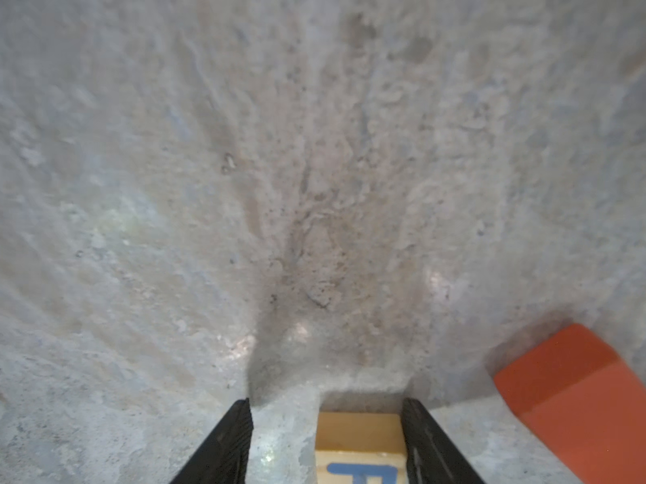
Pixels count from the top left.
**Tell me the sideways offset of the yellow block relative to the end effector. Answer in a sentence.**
The arm's lateral step to align the jaws with the yellow block is 1.3 cm right.

